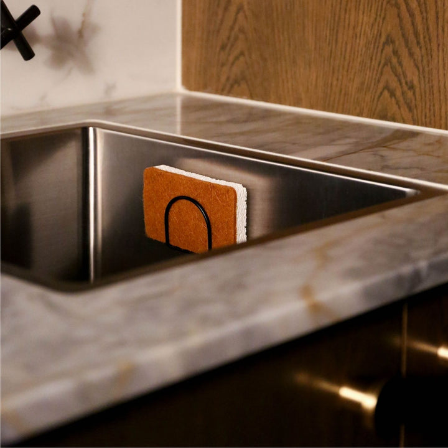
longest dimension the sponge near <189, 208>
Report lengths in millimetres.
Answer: Roughly 102 millimetres
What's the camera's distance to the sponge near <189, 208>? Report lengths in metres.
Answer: Roughly 1.120 metres
